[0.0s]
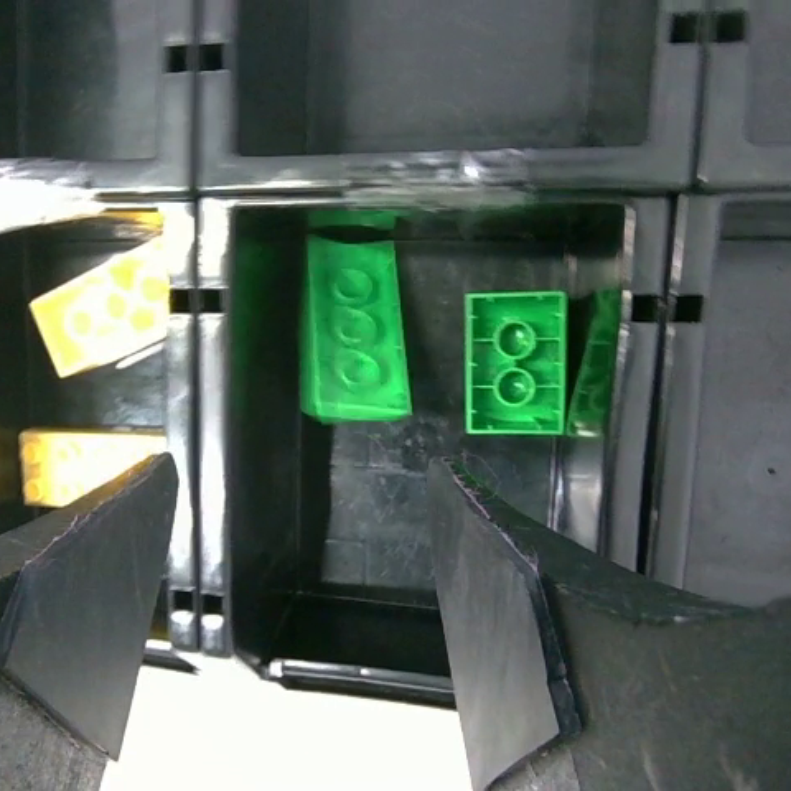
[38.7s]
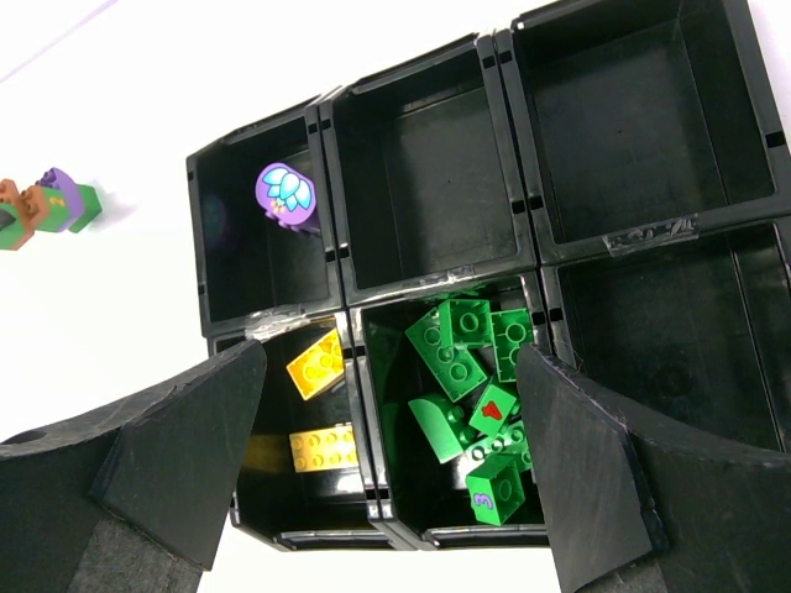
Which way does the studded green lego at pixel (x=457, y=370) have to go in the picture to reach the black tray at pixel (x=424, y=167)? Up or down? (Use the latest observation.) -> Up.
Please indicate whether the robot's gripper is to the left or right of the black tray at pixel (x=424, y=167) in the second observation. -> Left.
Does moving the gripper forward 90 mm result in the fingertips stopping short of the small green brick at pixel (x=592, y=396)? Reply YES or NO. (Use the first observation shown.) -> NO.
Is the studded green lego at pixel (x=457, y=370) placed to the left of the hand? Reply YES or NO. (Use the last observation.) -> NO.
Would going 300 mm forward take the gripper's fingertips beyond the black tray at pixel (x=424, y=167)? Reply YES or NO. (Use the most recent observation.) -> YES.
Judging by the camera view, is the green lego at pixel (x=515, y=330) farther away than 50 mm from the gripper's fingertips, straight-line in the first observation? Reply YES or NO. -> YES.
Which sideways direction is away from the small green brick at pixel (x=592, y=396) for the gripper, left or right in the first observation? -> Left.
